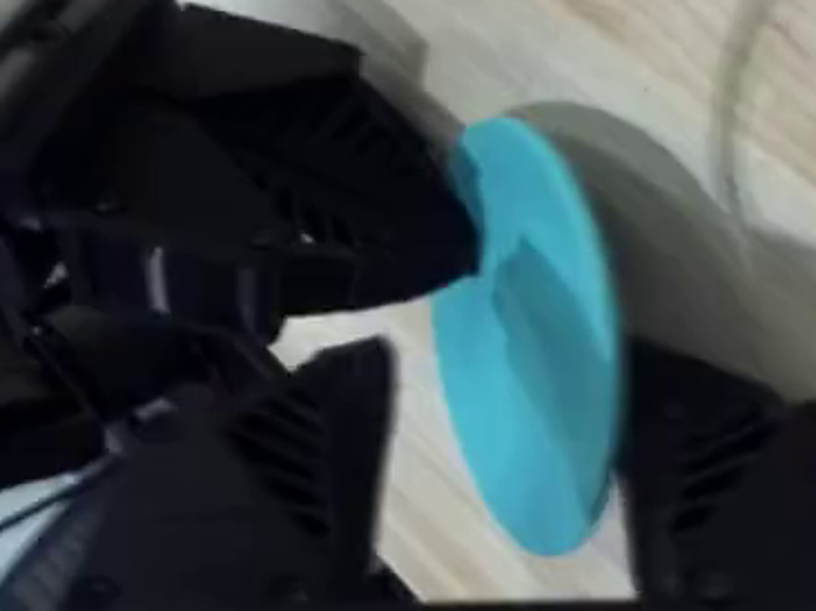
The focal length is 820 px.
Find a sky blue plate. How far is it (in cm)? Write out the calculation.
Pixel: (525, 317)
Edge pixels: (505, 118), (548, 553)
Size in the image = √((548 − 505)² + (553 − 118)²) = 437 px
Physical size ≈ 10.9 cm
Depth = focal length × physical size ÷ size in the image = 820 × 10.9 ÷ 437 = 20.5 cm
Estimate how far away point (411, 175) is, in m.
0.224
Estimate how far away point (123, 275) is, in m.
0.191
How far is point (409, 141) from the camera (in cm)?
23.0
